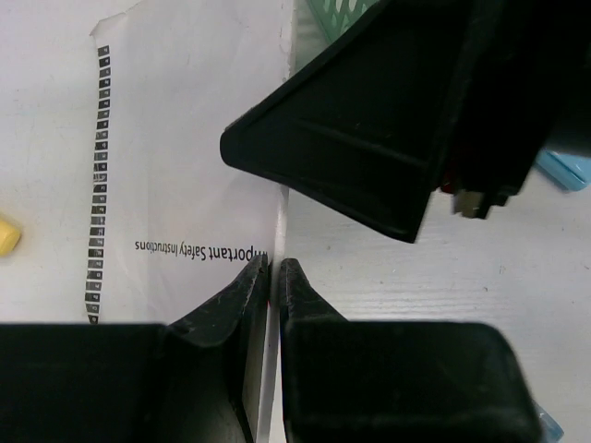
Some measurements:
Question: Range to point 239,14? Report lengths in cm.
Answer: Maybe 27.0 centimeters.

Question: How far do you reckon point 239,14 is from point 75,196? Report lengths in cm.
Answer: That's roughly 18.3 centimeters.

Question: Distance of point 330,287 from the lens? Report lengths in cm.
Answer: Estimated at 26.9 centimeters.

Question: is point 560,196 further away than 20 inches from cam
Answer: No.

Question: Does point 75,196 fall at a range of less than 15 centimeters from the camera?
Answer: No.

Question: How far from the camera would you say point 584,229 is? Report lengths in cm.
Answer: 27.7 centimeters.

